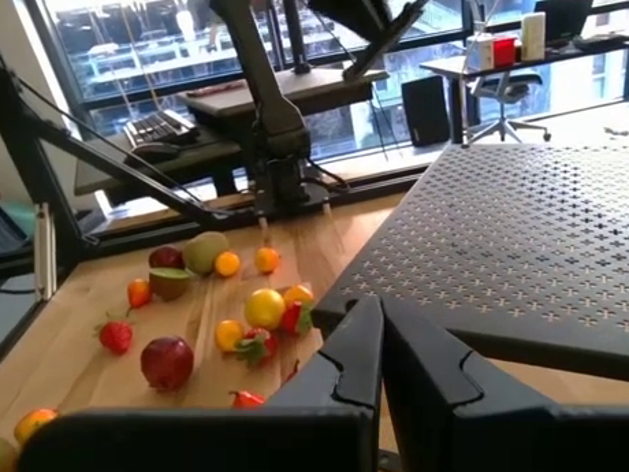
Seen from the wrist camera, the fruit at (166, 356) sits off the gripper axis vertically, at eighteen centimetres down.
Compared with the jaws, the fruit at (166, 356) is off to the left.
The red strawberry at (257, 346) is at a depth of forty-two centimetres.
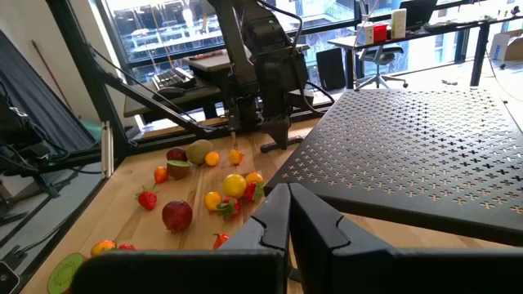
Seen from the wrist camera, the fruit at (176, 212) sits off the gripper axis vertically, at eighteen centimetres down.
Compared with the jaws, the fruit at (176, 212) is off to the left.
The fruit at (176, 212) is at a depth of forty-one centimetres.
